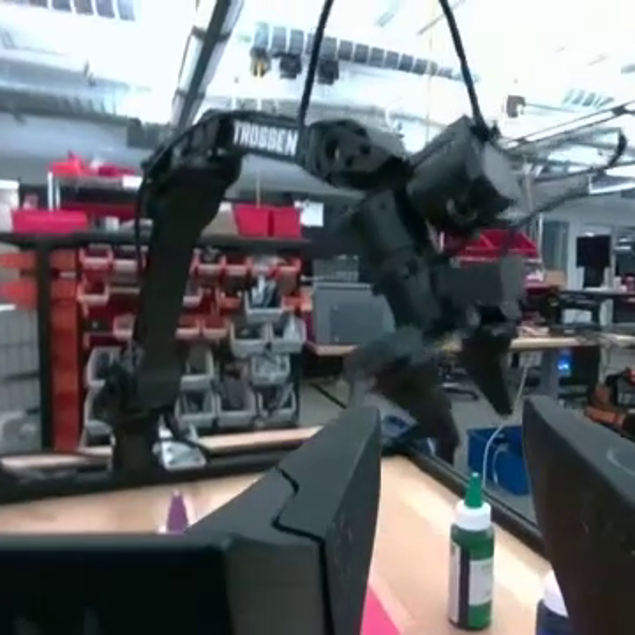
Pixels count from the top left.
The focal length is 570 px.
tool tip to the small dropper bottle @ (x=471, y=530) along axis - 0.25 meters
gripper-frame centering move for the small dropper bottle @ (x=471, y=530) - right by 0.04 meters, down by 0.25 meters
